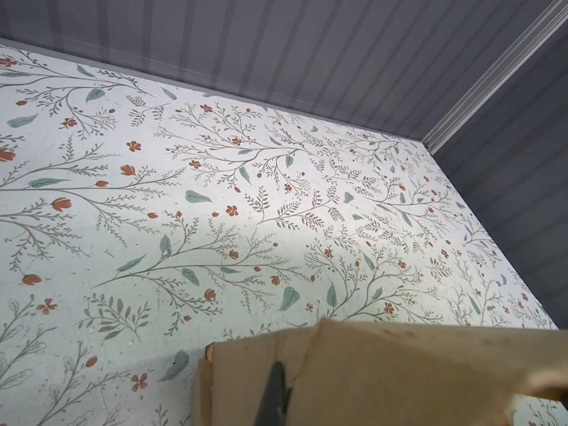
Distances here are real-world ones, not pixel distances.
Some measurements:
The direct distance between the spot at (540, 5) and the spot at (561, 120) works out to 23.0 cm.
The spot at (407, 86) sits 65.4 cm from the camera.
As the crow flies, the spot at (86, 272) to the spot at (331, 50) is 52.3 cm.
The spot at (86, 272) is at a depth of 23.9 cm.
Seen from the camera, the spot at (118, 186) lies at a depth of 30.1 cm.
